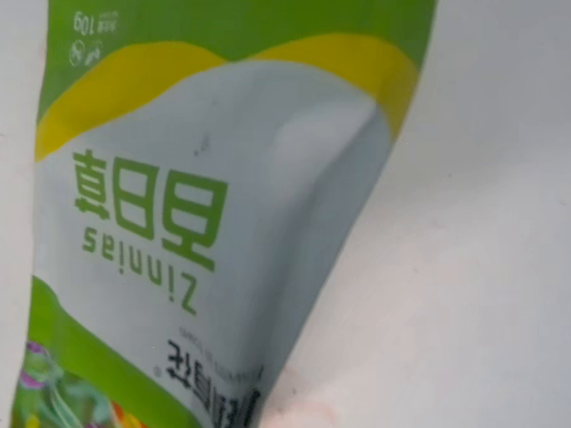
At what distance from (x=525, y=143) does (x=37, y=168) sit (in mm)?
152

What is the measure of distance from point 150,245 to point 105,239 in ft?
0.056

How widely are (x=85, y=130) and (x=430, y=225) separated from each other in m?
0.109

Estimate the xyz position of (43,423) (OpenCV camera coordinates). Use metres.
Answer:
(-0.078, 0.063, 0.129)

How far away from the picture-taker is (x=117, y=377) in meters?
0.112

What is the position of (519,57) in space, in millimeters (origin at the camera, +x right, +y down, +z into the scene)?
(67, -43, 139)

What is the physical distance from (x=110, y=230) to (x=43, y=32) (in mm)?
70

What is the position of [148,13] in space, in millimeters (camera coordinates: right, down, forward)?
(-39, -54, 119)

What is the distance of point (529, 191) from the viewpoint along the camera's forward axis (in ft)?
0.473

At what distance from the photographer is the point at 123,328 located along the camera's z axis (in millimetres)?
111

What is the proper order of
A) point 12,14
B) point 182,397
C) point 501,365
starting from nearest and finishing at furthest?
point 182,397 → point 12,14 → point 501,365

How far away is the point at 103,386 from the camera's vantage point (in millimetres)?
115

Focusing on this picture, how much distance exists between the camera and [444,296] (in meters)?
0.147

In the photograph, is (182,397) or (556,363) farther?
(556,363)

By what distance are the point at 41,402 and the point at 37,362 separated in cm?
1.2

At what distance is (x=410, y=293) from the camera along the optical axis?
14.6 centimetres

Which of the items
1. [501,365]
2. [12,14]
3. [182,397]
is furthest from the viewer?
[501,365]

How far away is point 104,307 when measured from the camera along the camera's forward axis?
0.114 meters

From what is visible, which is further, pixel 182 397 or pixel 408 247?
pixel 408 247

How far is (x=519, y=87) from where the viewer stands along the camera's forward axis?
140 millimetres

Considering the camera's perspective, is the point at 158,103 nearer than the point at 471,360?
Yes

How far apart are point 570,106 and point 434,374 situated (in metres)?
0.086

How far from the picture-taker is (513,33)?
5.42 inches
